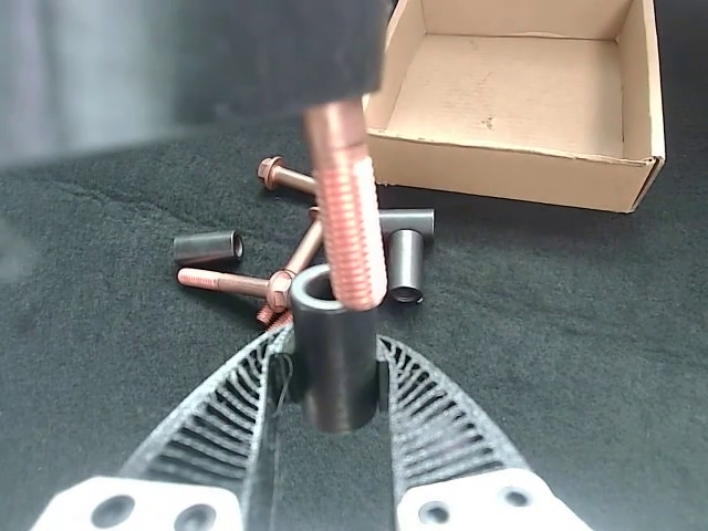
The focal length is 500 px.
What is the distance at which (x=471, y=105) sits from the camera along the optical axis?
32.8 cm

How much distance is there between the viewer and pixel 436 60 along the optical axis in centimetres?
35.6

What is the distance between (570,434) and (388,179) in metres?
0.17

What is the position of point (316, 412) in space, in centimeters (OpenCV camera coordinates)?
(-1.2, 3.6, 12.4)

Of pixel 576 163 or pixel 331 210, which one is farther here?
pixel 576 163

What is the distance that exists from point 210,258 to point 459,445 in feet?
0.72

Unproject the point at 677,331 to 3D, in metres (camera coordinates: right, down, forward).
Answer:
(0.147, 0.031, 0.236)

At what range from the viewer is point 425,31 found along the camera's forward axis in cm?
37.2

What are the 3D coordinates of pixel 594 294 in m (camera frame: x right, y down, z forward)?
(0.115, 0.015, 0.251)

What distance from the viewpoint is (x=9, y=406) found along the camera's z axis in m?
0.26

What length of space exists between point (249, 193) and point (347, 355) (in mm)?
227

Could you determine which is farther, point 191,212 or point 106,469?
point 191,212

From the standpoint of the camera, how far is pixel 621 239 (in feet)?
0.87

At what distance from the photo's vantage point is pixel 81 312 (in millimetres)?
287

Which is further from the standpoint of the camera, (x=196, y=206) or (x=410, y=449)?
(x=196, y=206)

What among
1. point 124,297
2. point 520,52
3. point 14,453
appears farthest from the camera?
point 520,52

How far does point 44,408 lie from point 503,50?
0.36 meters

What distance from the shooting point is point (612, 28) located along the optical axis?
0.34 meters

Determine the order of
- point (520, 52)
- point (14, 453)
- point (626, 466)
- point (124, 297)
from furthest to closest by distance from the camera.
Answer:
1. point (520, 52)
2. point (124, 297)
3. point (14, 453)
4. point (626, 466)

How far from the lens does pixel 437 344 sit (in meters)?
0.25

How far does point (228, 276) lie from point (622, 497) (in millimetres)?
211

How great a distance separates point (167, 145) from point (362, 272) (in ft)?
0.98

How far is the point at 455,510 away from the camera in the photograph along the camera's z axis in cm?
7.6
